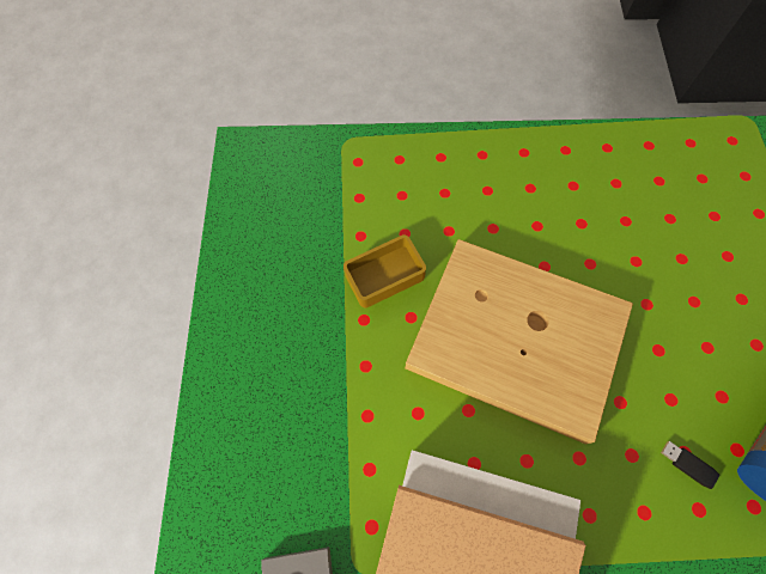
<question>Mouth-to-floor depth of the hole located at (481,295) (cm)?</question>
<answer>0.5</answer>
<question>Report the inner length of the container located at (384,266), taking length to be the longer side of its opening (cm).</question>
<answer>6.5</answer>
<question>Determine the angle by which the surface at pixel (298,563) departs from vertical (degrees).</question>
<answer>90</answer>
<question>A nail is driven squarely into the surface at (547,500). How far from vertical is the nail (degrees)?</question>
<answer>0</answer>
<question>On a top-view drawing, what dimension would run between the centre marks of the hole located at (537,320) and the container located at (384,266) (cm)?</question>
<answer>15.1</answer>
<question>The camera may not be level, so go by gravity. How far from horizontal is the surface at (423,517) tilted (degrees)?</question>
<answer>19</answer>
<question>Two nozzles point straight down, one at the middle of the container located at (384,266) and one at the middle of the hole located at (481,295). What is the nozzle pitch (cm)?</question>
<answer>9.5</answer>
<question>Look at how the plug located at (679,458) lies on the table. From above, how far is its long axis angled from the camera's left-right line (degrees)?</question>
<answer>38</answer>
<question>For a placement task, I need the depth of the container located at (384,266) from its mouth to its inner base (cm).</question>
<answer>1.9</answer>
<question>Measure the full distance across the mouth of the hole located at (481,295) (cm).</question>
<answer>1.2</answer>
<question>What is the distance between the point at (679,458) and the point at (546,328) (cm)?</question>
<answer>15.3</answer>
